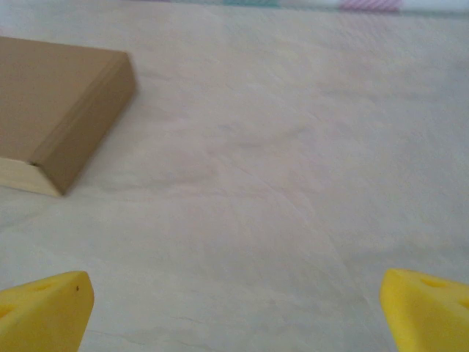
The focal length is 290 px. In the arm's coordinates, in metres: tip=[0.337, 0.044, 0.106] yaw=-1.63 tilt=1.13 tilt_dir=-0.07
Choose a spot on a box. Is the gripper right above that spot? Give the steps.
Box: pixel (64, 93)
Going straight down, the gripper lands at: (234, 337)
Error right in the picture: about -0.138 m
Error up in the picture: about 0.170 m
Picture right, in the arm's axes = (cos(yaw), sin(yaw)) = (cos(-1.63), sin(-1.63)) = (-0.059, -0.998)
Picture up, in the arm's axes = (-sin(yaw), cos(yaw)) = (0.998, -0.059)
Move = error right * picture right + error up * picture up = -0.138 * (-0.059, -0.998) + 0.170 * (0.998, -0.059) = (0.178, 0.128) m
Target = tip + move = (0.337, 0.044) + (0.178, 0.128) = (0.515, 0.172) m
Distance to move = sqrt(0.178^2 + 0.128^2) = 0.219 m
Lined up (within 0.02 m)? 0.219 >= 0.02, so no
